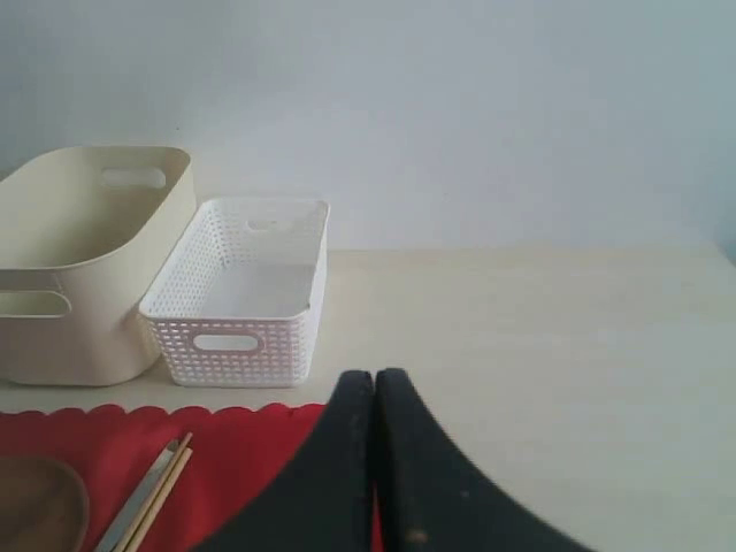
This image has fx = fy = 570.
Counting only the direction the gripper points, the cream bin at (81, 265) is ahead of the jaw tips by 316 mm.
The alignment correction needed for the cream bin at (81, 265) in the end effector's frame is 220 mm left and 90 mm down.
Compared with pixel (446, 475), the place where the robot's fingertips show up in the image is higher.
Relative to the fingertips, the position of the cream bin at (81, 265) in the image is higher.
